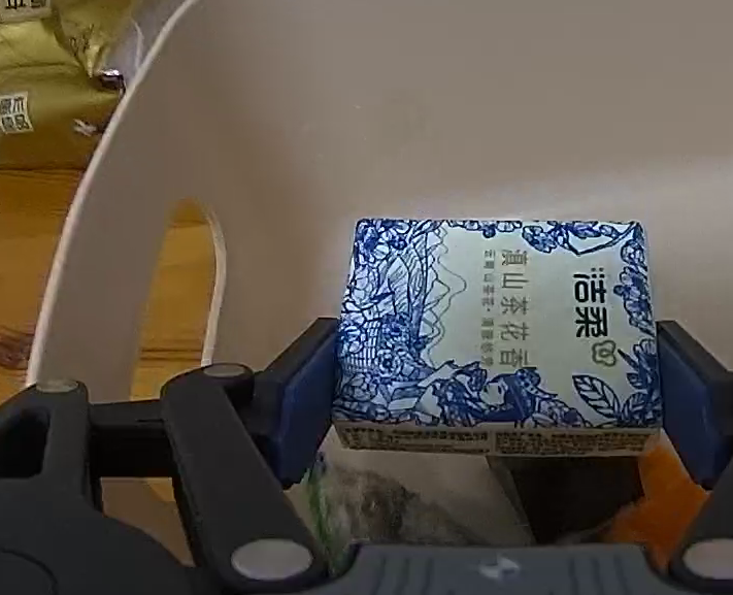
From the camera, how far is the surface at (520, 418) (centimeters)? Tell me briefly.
Its depth is about 13.5 centimeters.

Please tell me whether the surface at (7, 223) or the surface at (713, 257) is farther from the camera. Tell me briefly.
It would be the surface at (7, 223).

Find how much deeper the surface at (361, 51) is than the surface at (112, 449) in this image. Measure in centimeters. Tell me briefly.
The gap is 12.4 centimeters.

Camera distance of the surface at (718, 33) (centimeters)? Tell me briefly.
Roughly 21.3 centimeters from the viewpoint.

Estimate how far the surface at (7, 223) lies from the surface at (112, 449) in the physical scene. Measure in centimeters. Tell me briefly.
I'd say 28.2 centimeters.

